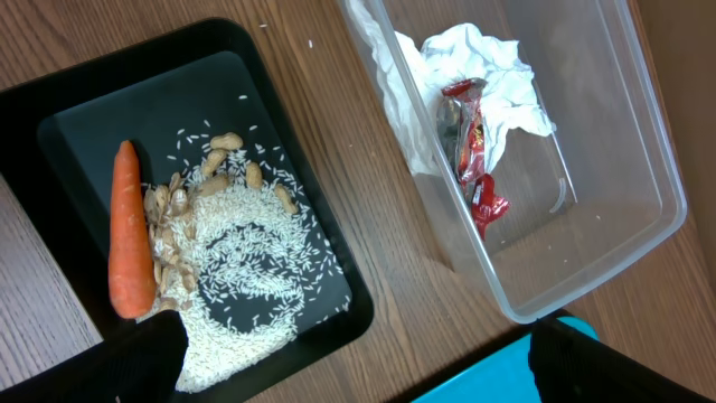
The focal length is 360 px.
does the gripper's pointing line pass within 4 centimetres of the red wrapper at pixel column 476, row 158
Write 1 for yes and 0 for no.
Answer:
0
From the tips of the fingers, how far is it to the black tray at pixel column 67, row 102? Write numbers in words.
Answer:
Thirty centimetres
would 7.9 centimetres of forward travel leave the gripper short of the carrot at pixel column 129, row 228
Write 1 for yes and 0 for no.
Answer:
1
